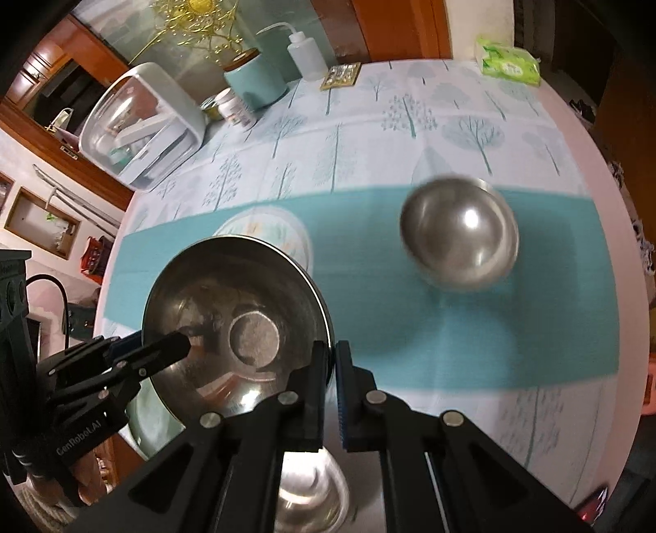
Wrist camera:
Tell me the distance from the viewpoint to the spot at (378, 158). (Unit: inches) 12.1 in
between the spot at (200, 402) and the spot at (507, 297) which is further from camera the spot at (507, 297)
Which one is more distant from the lens: the spot at (419, 408) or the spot at (436, 125)? the spot at (436, 125)
